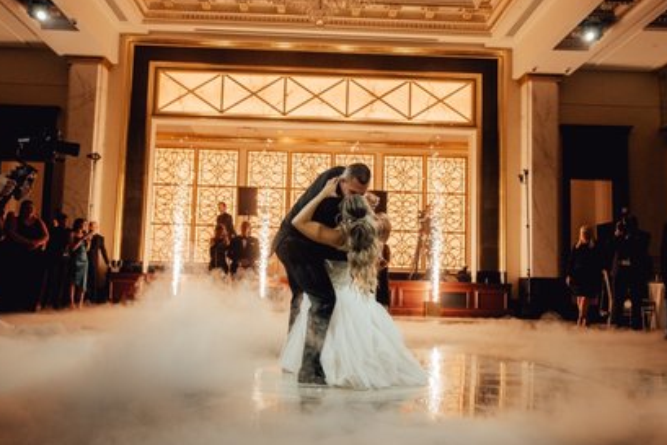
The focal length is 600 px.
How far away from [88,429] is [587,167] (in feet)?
33.6

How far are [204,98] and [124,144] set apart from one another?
1.52 m

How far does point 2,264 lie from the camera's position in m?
7.67

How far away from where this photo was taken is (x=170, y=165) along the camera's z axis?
487 inches

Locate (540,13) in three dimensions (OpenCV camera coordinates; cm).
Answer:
(303, -306, 882)

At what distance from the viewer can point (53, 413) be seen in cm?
245

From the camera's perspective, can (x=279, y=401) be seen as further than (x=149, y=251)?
No

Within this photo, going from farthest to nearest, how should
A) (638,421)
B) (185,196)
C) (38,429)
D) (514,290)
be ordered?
1. (185,196)
2. (514,290)
3. (638,421)
4. (38,429)

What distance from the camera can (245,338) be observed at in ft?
17.0

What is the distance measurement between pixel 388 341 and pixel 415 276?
7193mm

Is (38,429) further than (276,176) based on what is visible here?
No

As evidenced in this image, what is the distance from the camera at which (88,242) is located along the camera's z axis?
891cm

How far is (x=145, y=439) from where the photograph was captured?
2.14 meters

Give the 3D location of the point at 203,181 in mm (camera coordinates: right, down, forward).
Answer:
(-2653, -831, 12293)

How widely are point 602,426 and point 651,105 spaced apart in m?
10.1

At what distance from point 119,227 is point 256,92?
3.19 m

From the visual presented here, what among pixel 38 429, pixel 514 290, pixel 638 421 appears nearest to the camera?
pixel 38 429

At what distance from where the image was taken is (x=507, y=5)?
8.92 meters

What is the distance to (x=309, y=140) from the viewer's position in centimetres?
1250

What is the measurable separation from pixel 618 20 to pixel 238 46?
5.81 meters

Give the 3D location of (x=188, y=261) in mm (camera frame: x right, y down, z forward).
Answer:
(-2863, 770, 11941)

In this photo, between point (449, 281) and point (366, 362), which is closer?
point (366, 362)

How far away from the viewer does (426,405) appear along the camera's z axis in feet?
9.66
